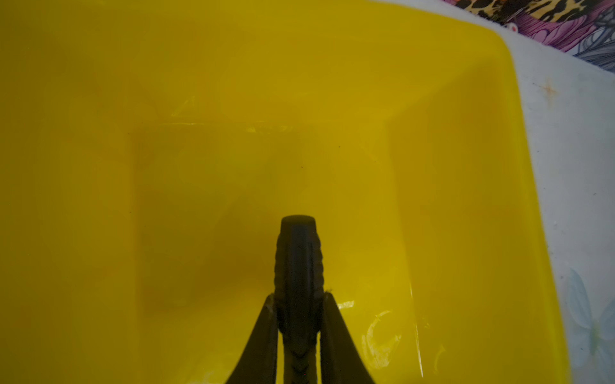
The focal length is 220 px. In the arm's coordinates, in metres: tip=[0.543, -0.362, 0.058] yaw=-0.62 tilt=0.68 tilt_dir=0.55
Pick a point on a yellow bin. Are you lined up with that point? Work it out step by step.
Yellow bin: at (193, 120)
Spot straight below the gripper: (298, 310)
Gap right in the image ≈ -0.051 m
Gap up in the image ≈ 0.085 m
Image right, in the arm's axes = (cos(yaw), sin(yaw)) = (cos(-0.62), sin(-0.62)) = (0.814, -0.581)
Image up, in the arm's axes = (-sin(yaw), cos(yaw)) = (0.581, 0.814)
Move = gap right × image right + gap up × image up = -0.051 × (0.814, -0.581) + 0.085 × (0.581, 0.814) = (0.008, 0.099) m
Goal = tip + move = (0.543, -0.362) + (0.008, 0.099) = (0.551, -0.263) m
Distance to move = √(0.008² + 0.099²) = 0.099 m
Lined up (within 0.02 m)? 0.099 ≥ 0.02, so no
